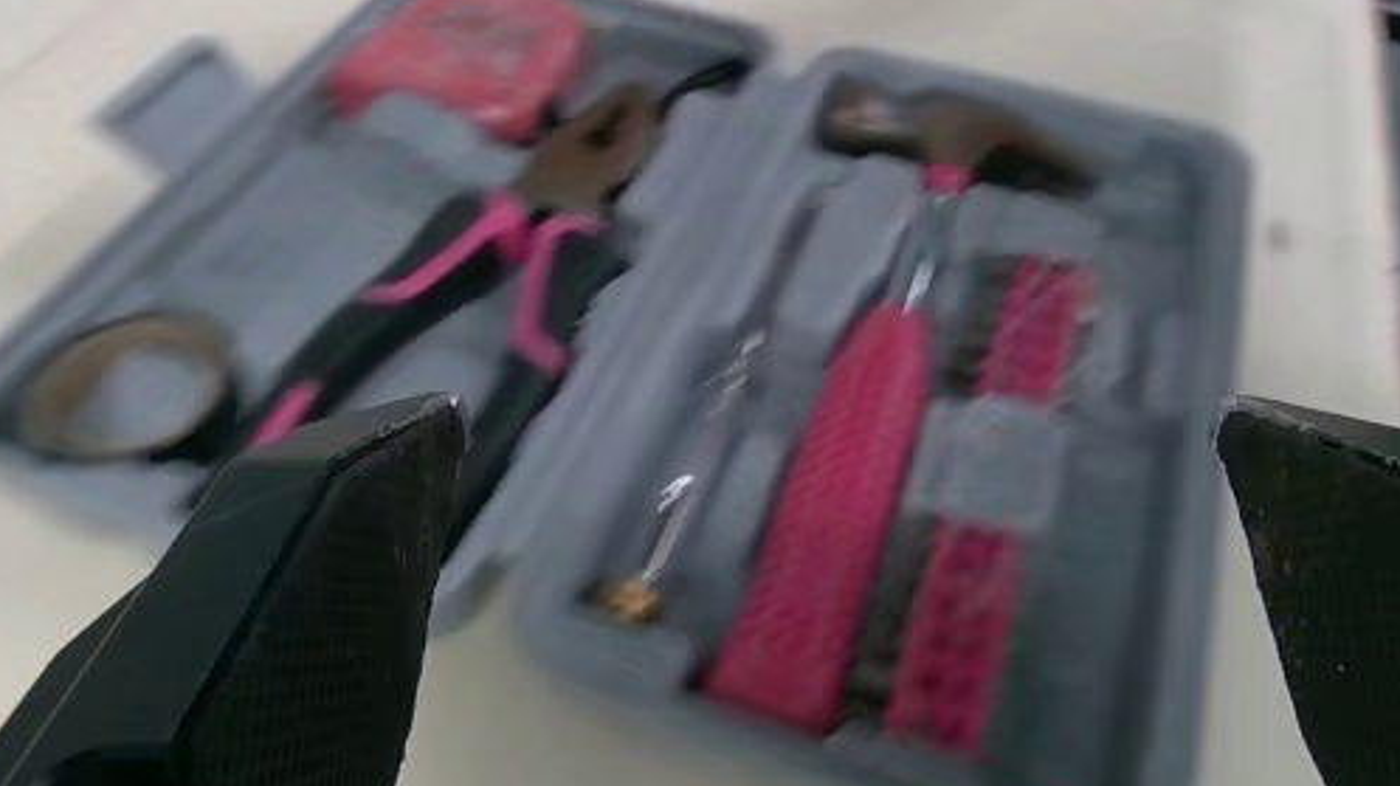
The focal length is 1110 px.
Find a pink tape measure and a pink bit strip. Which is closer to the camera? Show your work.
Pink tape measure: pixel (457, 57), depth ≈ 30.1 cm
Pink bit strip: pixel (970, 598), depth ≈ 20.0 cm
Depths: 20.0 < 30.1
Closer: pink bit strip
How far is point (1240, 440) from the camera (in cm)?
10.2
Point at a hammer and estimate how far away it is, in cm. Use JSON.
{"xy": [840, 516], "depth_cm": 21.1}
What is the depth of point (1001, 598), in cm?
20.0
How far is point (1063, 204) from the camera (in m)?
0.281
